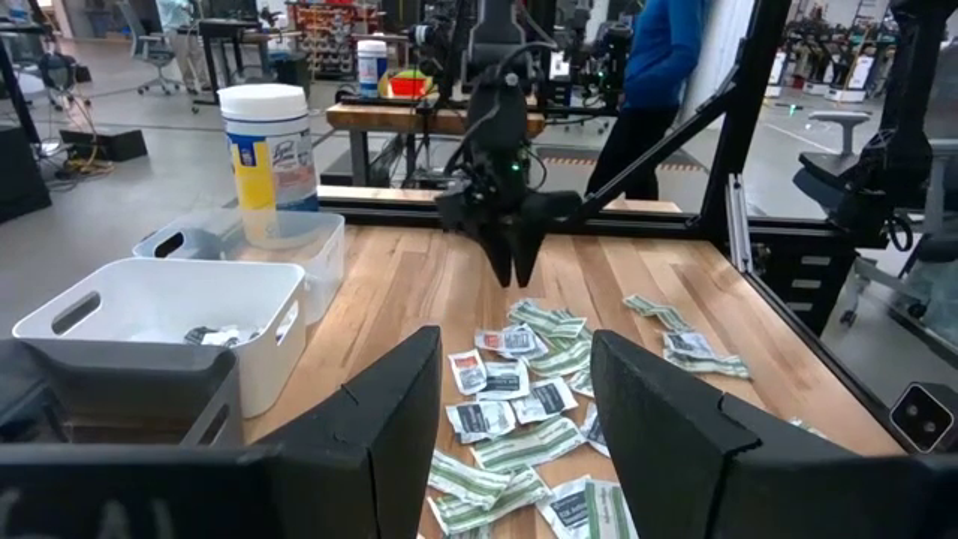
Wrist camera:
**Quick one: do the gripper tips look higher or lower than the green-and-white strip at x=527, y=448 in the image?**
Higher

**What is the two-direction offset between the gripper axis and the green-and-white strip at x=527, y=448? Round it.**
Right 3 centimetres, then down 21 centimetres

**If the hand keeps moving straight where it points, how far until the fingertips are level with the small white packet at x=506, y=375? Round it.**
31 centimetres

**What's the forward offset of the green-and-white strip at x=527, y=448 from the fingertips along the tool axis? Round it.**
22 centimetres

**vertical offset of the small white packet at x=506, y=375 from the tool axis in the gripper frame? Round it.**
Down 19 centimetres

